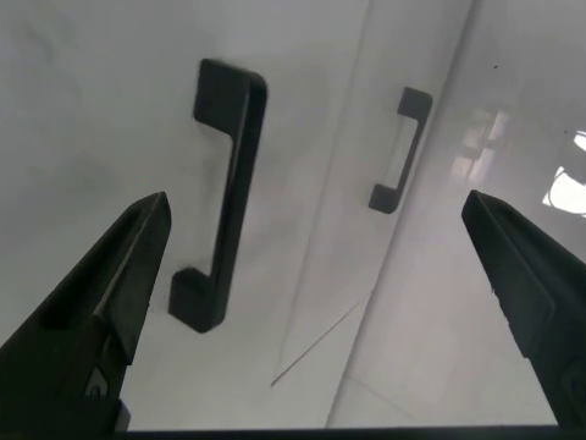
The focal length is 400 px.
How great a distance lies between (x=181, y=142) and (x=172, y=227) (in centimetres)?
3.5

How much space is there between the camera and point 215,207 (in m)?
0.172

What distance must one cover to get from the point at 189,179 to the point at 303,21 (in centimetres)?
8.6

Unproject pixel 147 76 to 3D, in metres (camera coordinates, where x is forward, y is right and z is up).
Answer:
(0.125, -0.046, 0.045)

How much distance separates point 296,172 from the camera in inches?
8.58

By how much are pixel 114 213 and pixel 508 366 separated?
526 mm

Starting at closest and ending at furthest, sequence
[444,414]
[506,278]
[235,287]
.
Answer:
[506,278], [235,287], [444,414]

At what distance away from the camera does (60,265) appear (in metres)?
0.125

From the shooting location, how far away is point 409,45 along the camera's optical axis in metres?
0.288

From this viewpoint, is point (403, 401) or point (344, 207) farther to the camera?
point (403, 401)

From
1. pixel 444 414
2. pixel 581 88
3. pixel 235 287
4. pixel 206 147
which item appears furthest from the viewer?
pixel 444 414

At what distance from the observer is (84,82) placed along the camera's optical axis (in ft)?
0.363

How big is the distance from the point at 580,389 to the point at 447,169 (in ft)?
1.461

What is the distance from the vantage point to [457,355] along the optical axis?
20.84 inches

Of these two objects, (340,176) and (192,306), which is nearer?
(192,306)

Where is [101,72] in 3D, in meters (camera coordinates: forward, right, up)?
(0.113, -0.055, 0.042)

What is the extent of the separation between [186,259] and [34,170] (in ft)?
0.239

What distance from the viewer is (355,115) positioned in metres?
0.253

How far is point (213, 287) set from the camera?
0.162 m

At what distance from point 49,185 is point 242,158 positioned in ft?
0.199

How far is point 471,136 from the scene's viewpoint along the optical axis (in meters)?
0.472

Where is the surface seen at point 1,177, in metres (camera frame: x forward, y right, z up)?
(0.102, -0.077, 0.011)
